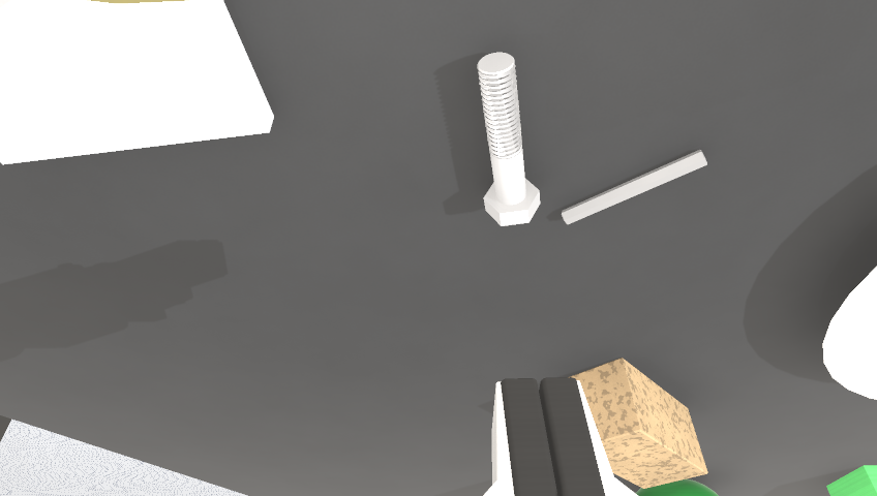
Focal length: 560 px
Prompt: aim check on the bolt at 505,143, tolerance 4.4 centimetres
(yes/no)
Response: yes

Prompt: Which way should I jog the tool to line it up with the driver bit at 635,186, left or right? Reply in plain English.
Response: The driver bit at 635,186? right.

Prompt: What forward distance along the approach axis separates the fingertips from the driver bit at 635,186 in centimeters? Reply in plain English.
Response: I'd say 10.6 centimetres.

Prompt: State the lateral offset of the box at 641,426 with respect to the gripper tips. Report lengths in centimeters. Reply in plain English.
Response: Estimate: 9.1 centimetres to the right.

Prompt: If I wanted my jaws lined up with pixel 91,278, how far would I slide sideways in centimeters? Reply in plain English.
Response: 18.7 centimetres to the left, approximately.

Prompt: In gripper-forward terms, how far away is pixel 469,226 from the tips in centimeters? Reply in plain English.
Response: Close to 11.6 centimetres.

